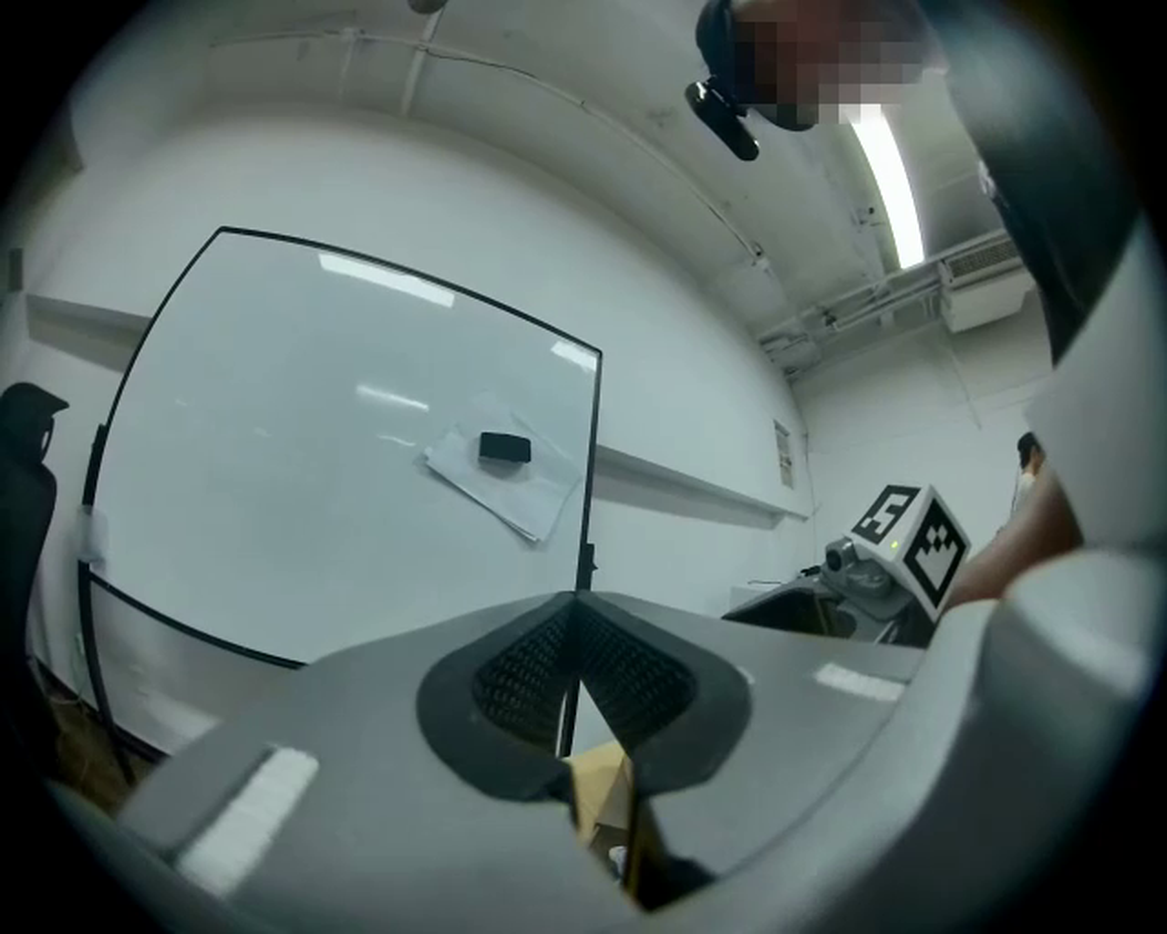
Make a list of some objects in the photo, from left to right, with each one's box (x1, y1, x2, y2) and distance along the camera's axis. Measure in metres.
- fluorescent ceiling light: [319, 254, 456, 308]; 0.538 m
- fluorescent ceiling light: [356, 385, 430, 410]; 0.469 m
- white paper sheet: [425, 392, 582, 542]; 0.620 m
- black whiteboard eraser: [480, 432, 531, 463]; 0.570 m
- fluorescent ceiling light: [553, 341, 596, 372]; 0.798 m

